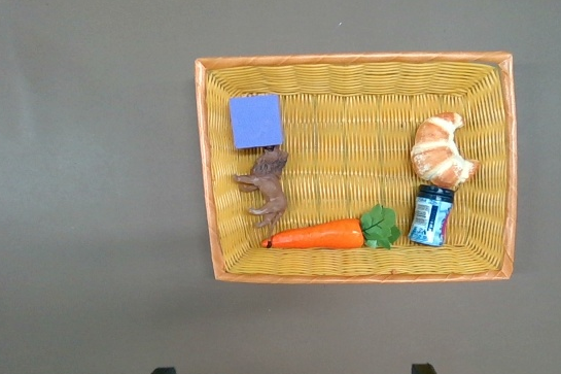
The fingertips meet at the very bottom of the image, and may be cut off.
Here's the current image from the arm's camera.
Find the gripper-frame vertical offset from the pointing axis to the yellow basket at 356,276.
4.8 cm down.
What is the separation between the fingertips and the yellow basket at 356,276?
Approximately 36.3 cm.
